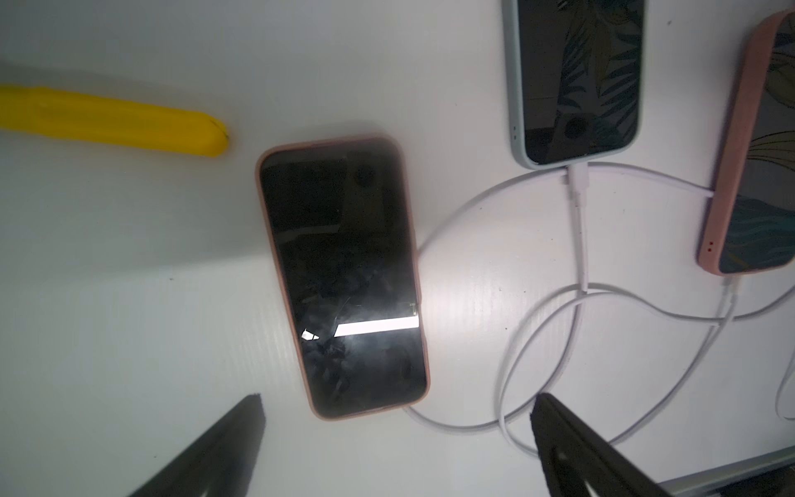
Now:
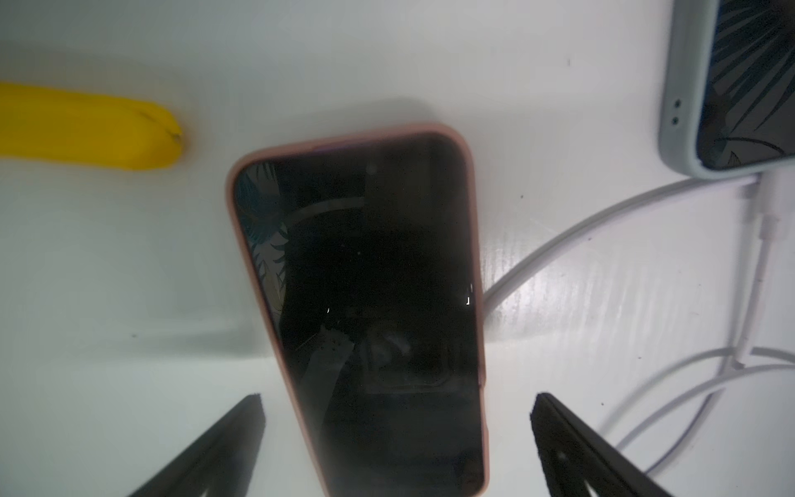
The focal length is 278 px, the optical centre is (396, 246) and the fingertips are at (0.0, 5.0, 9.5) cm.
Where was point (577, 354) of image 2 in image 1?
[486, 289]
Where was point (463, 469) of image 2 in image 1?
[411, 373]
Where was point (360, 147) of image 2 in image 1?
[338, 146]
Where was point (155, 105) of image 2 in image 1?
[215, 117]
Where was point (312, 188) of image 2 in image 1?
[310, 176]
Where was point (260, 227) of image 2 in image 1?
[277, 206]
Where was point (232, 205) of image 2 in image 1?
[260, 180]
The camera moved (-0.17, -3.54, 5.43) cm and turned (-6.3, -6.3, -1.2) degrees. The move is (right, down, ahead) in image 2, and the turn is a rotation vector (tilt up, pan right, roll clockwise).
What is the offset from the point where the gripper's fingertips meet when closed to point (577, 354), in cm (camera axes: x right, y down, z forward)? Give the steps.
Match in image 1: (486, 289)
Lens distortion: small
Without the rotation = (486, 289) rotated by (6.3, 6.3, 1.2) degrees = (519, 261)
Parallax in y = 261 − 354 = -93 px
Pixels from centre = 261 − 246 = 15 px
Depth = (focal length × move down − pixels from centre × move ahead) ÷ parallax = (278 × (-3.54) − 15 × 5.43) ÷ (-93) = (-984.12 − 81.45) ÷ (-93) = -1065.57 ÷ (-93) = 11.5 cm
Right of the camera ≈ 7.5 cm
Down from the camera ≈ 4.2 cm
From the fingertips = (right, down, depth) − fingertips = (7.5, 4.2, 11.5) − (0.0, 5.0, 9.5) = (7.5, -0.8, 2.0) cm
Between the fingers? no
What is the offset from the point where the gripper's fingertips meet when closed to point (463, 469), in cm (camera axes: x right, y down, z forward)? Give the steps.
Match in image 1: (411, 373)
Lens distortion: small
Without the rotation = (411, 373) rotated by (6.3, 6.3, 1.2) degrees = (438, 339)
Parallax in y = 339 − 469 = -130 px
Pixels from centre = 339 − 246 = 93 px
Depth = (focal length × move down − pixels from centre × move ahead) ÷ parallax = (278 × (-3.54) − 93 × 5.43) ÷ (-130) = (-984.12 − 504.99) ÷ (-130) = -1489.11 ÷ (-130) = 11.5 cm
Right of the camera ≈ 2.8 cm
Down from the camera ≈ 8.6 cm
From the fingertips = (right, down, depth) − fingertips = (2.8, 8.6, 11.5) − (0.0, 5.0, 9.5) = (2.8, 3.6, 2.0) cm
Between the fingers? no
